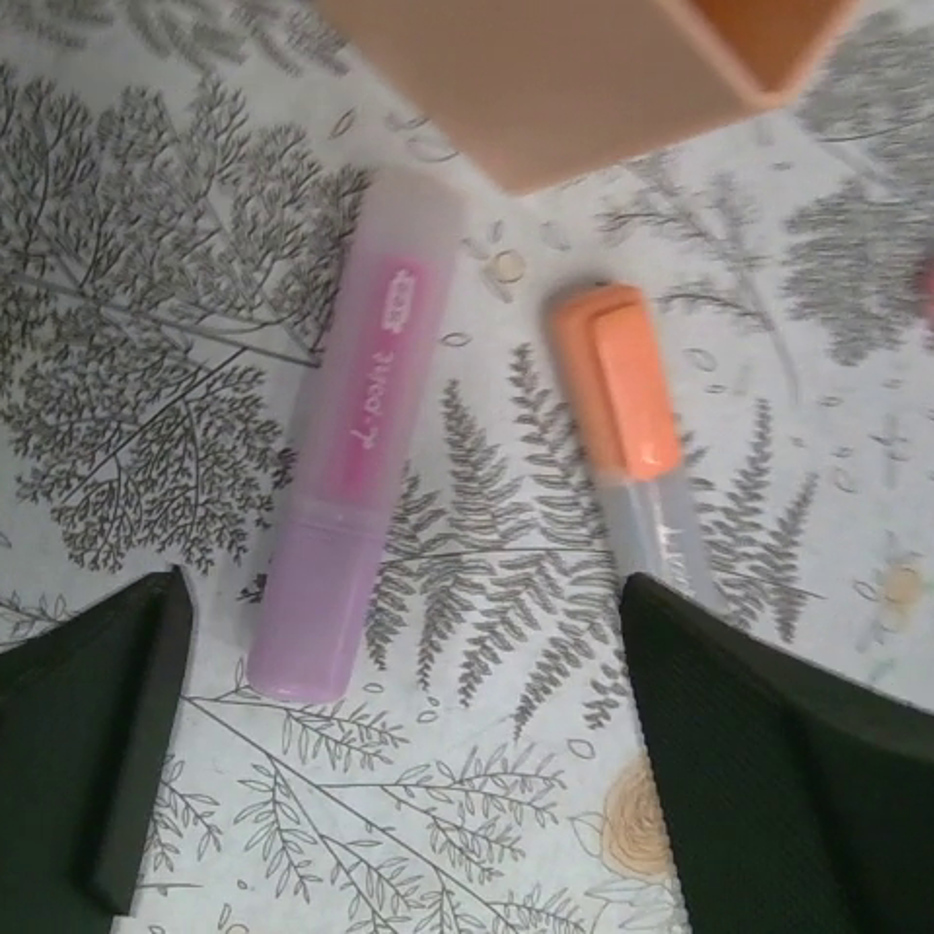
**Horizontally in the frame, is the orange highlighter @ x=606, y=345 to the right or left of the hand?**
right

**fingertips past the purple highlighter @ x=411, y=218 after moving the gripper 4.3 centimetres forward? Return a boolean.**
false

**Which horizontal direction in the frame leads the purple highlighter @ x=411, y=218 to the orange highlighter @ x=606, y=345?**
right

**Along the gripper's pointing axis, does a displacement of 4.2 centimetres leave the fingertips short of the plane level with the orange highlighter @ x=606, y=345? Return a boolean.**
true

